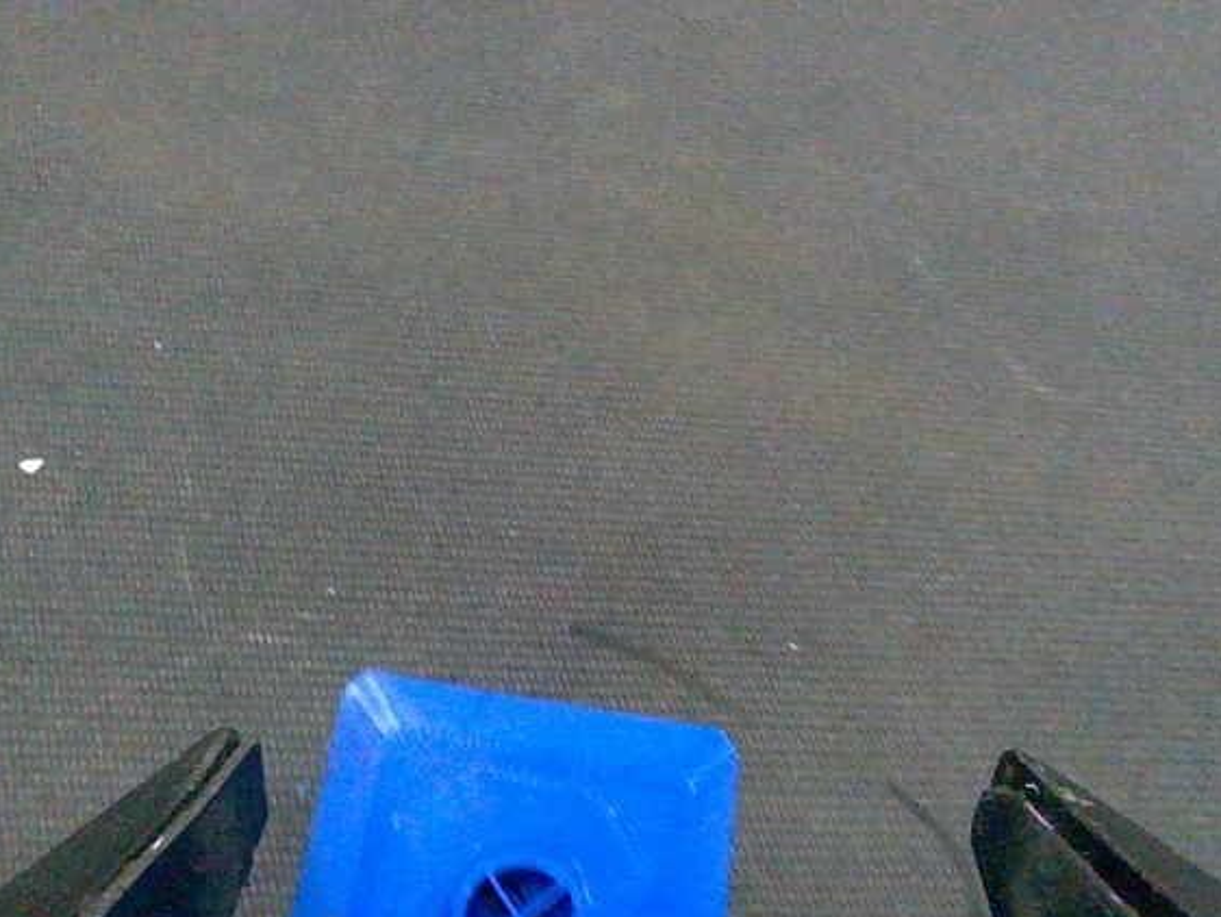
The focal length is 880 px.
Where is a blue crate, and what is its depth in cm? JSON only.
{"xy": [515, 878], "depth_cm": 8.4}
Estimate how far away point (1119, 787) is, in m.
0.166
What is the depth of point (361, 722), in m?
0.093
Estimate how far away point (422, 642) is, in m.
0.162
